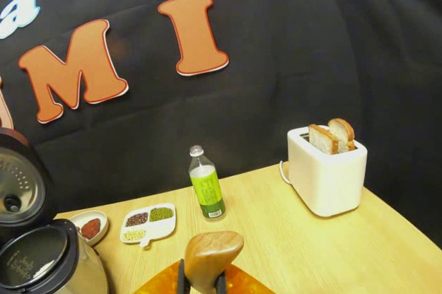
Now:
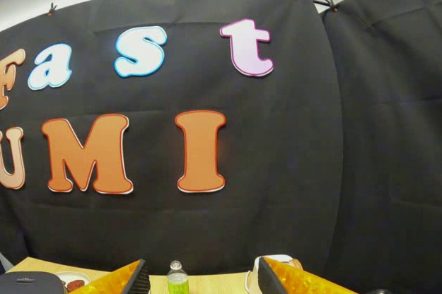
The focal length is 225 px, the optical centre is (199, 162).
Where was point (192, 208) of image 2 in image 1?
[200, 94]
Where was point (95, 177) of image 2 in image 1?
[84, 88]
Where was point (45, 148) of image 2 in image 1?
[26, 81]
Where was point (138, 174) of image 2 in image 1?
[130, 71]
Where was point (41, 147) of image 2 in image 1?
[22, 83]
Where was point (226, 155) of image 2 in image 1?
[222, 33]
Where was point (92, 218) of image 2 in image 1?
[92, 138]
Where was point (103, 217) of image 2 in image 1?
[104, 132]
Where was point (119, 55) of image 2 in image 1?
out of view
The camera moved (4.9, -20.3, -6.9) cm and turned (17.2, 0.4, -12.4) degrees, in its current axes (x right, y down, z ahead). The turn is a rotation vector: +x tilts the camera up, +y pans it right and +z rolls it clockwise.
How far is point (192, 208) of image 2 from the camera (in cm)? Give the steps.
Same point in image 1: (200, 94)
Lens distortion: too large to triangulate
Estimated depth ≈ 78.5 cm
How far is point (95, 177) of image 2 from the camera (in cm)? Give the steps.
Same point in image 1: (84, 88)
Lens distortion: too large to triangulate
Estimated depth ≈ 77.2 cm
